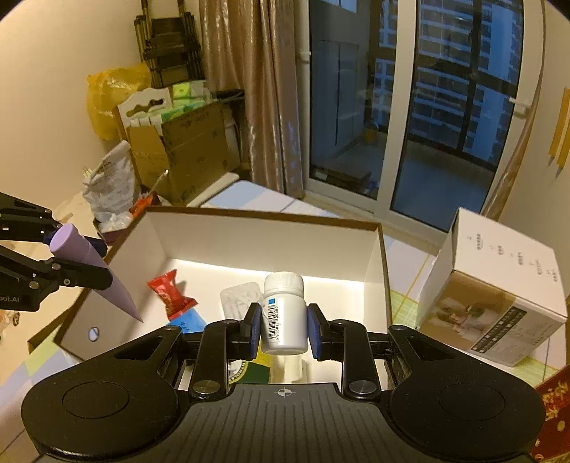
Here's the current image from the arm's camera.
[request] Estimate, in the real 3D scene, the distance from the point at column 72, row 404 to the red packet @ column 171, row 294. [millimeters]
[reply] 315
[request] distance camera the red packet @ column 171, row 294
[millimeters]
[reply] 339
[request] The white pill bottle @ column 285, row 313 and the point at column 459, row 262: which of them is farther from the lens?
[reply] point at column 459, row 262
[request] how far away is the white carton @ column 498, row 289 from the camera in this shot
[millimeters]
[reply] 178
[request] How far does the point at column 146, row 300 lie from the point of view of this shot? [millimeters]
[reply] 341
